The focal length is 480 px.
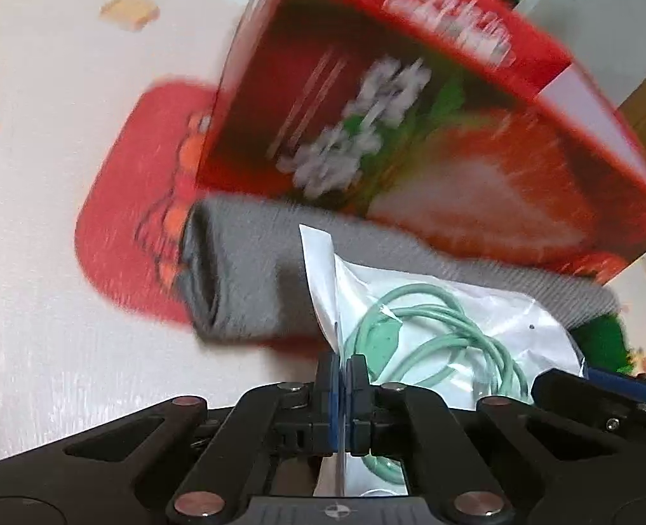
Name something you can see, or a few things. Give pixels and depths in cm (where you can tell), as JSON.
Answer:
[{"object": "red strawberry box", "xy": [411, 128], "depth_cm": 21.2}, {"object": "rolled grey knit cloth", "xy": [246, 267], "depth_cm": 19.8}, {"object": "clear plastic bag", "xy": [444, 312]}]

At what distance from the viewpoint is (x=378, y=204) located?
0.829 ft

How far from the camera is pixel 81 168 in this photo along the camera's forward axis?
0.694 feet

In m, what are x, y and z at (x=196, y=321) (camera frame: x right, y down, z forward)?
(-0.053, 0.025, 0.194)

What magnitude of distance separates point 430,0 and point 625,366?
32.9 cm

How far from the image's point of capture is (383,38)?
0.579 ft

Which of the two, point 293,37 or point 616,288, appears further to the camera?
point 616,288

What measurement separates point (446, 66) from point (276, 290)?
0.397ft

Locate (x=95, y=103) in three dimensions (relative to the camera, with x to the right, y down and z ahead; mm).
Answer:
(-131, -89, 238)

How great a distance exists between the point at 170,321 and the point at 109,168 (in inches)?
3.49

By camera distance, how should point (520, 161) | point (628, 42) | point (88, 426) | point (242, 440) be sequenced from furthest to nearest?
point (628, 42), point (520, 161), point (88, 426), point (242, 440)

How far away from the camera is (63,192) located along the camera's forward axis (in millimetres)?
199

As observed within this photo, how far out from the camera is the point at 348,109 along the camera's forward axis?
205 mm

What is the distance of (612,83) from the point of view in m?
0.734

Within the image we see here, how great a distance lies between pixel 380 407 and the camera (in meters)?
0.104

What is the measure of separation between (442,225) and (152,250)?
15.8 centimetres

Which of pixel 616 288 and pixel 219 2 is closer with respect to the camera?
pixel 219 2

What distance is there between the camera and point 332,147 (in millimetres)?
222
